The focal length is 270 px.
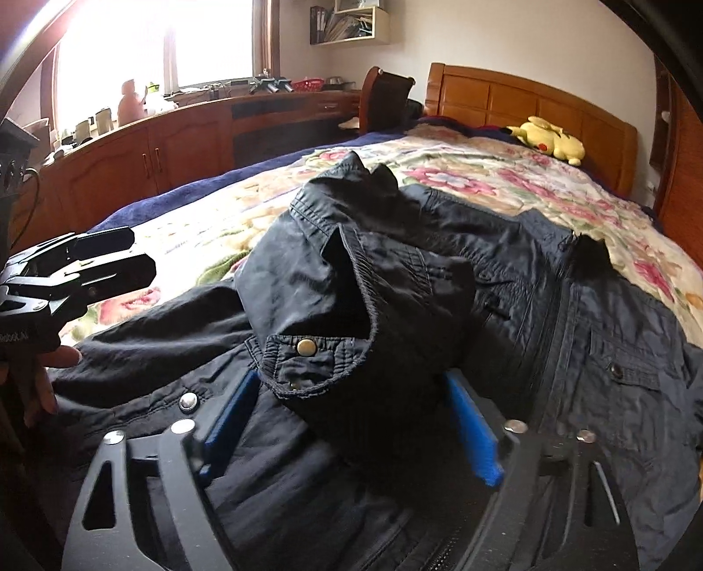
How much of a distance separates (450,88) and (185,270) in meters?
1.979

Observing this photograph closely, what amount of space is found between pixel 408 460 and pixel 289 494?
0.193 ft

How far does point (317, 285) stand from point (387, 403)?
0.062 metres

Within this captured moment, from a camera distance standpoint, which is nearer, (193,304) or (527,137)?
(193,304)

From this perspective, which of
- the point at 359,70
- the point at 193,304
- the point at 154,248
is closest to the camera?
the point at 193,304

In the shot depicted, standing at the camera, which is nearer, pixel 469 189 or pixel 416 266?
pixel 416 266

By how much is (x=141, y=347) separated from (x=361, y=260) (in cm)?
16.1

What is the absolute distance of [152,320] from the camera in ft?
0.552

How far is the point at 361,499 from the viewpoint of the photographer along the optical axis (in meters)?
0.104

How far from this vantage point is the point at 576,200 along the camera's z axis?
0.615 meters

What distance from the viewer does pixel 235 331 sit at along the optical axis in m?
0.184

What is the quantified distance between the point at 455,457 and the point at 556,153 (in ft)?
5.581

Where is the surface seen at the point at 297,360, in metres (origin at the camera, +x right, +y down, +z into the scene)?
(-0.022, 0.021, 0.102)

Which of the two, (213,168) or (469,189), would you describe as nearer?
(469,189)

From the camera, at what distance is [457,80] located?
1312 millimetres

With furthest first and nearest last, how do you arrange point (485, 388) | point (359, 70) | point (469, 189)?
point (359, 70)
point (469, 189)
point (485, 388)

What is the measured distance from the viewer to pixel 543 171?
0.912 metres

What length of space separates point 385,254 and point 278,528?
135 millimetres

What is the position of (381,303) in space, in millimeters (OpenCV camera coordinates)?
(9, -1, 102)

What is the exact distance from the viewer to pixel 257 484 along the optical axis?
0.107 m

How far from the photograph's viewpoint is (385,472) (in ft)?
0.373

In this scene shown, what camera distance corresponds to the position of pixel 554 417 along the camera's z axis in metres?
0.125

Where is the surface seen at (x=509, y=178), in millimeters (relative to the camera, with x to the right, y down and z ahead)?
(439, -360, 650)
